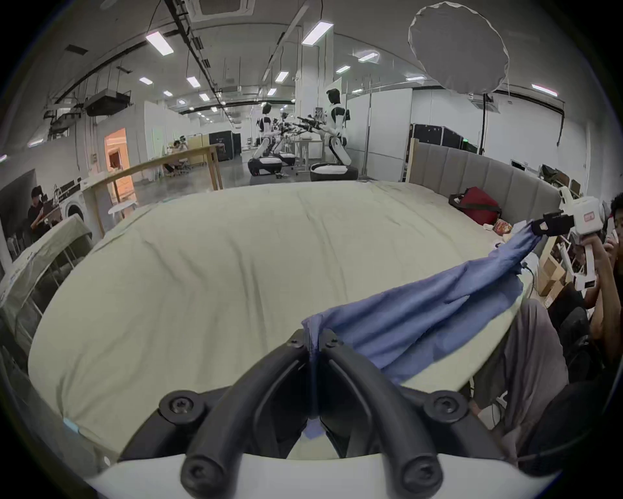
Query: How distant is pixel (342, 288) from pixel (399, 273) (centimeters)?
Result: Best guess: 13.8 cm.
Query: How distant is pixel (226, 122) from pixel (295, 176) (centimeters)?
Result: Best guess: 539.0 cm.
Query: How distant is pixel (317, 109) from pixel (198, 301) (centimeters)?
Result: Best guess: 603.4 cm.
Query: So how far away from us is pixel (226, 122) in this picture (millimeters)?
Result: It's roughly 5770 mm from the lens.
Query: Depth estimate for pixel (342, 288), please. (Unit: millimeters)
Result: 322 mm from the camera.
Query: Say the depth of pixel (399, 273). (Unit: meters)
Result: 0.361 m.
